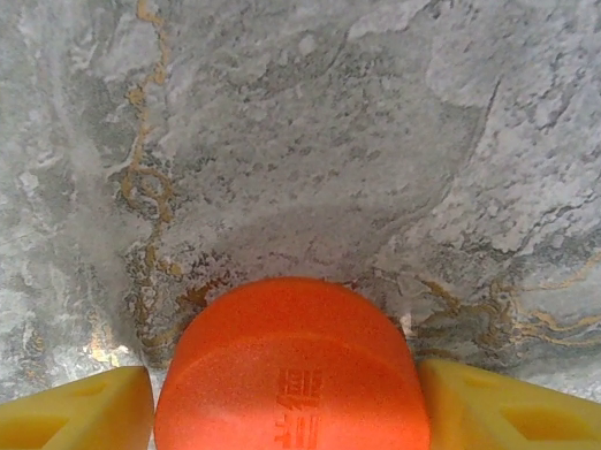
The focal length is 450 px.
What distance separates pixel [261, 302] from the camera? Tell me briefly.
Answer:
Around 0.082 m.
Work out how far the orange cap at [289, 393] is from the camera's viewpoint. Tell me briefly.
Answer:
About 0.076 m.
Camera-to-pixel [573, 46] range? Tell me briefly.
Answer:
Around 0.072 m.
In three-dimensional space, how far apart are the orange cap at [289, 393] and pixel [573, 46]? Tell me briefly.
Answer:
I get 0.073 m.
